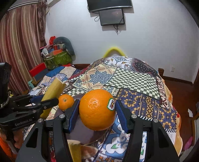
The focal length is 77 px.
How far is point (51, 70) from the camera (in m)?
0.931
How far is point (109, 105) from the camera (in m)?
0.096
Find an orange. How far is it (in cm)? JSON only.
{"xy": [97, 110], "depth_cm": 9.0}
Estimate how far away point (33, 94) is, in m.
0.595
